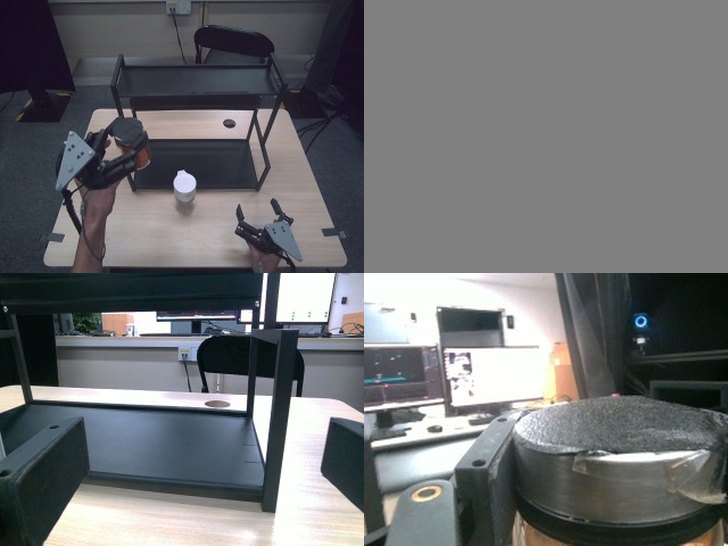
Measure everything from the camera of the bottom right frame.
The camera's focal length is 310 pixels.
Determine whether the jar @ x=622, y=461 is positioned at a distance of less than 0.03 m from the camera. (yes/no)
No

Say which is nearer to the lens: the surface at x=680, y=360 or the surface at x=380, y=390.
The surface at x=680, y=360

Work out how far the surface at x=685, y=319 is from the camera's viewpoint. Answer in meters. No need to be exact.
1.4 m

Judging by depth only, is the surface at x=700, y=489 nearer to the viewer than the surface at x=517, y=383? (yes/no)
Yes

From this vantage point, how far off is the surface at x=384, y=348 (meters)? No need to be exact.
1.7 m

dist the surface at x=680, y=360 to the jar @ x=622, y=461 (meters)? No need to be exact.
1.4 m

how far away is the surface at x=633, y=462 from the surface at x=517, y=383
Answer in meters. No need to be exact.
2.0 m

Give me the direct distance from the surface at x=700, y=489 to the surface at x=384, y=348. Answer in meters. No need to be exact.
1.9 m

